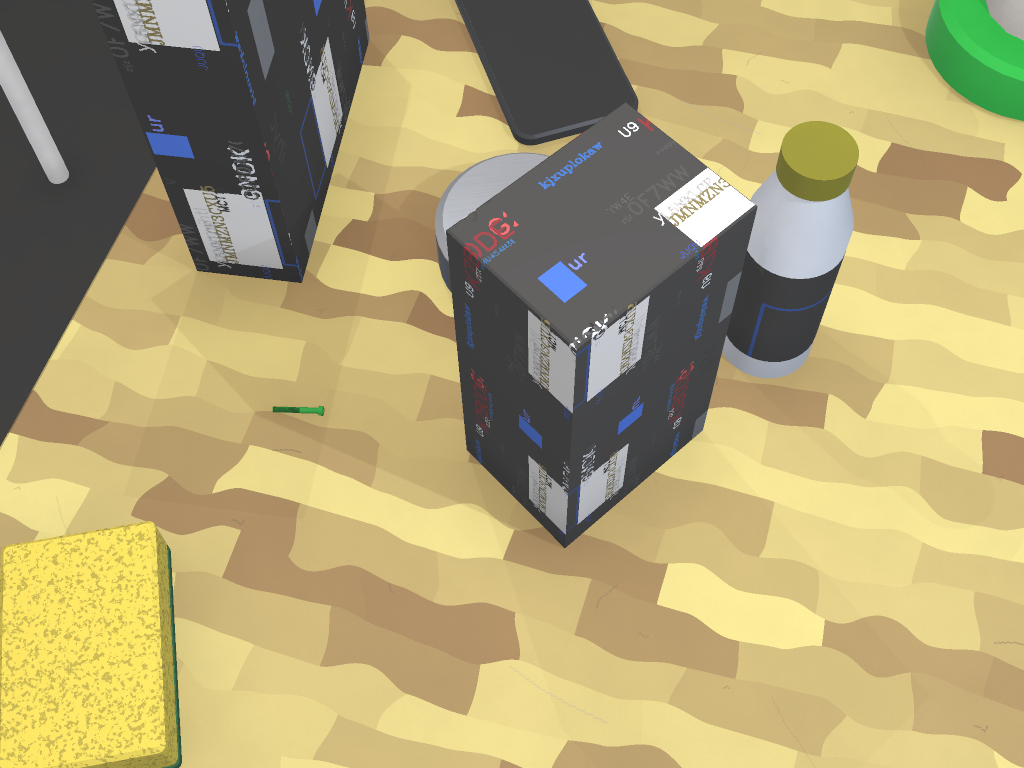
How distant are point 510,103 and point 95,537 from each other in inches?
12.31

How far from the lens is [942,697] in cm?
53.0

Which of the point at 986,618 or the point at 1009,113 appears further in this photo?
the point at 1009,113

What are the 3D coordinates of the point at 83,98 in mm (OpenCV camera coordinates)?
(-603, -402, 1805)

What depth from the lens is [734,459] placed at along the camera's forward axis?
586mm

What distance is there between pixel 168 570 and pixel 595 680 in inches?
7.48

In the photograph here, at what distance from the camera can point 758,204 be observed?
52.8cm

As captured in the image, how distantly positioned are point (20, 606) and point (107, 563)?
38 mm

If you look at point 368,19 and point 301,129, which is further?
point 368,19

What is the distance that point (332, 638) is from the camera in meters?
0.546

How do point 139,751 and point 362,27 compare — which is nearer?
point 139,751

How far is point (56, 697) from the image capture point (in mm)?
504

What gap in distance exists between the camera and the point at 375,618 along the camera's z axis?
550 mm

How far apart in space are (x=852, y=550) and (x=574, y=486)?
13.7 cm

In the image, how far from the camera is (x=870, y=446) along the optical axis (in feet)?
1.931

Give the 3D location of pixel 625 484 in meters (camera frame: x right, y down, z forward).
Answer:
(0.050, 0.044, 0.564)

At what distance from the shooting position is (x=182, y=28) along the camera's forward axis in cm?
49.4
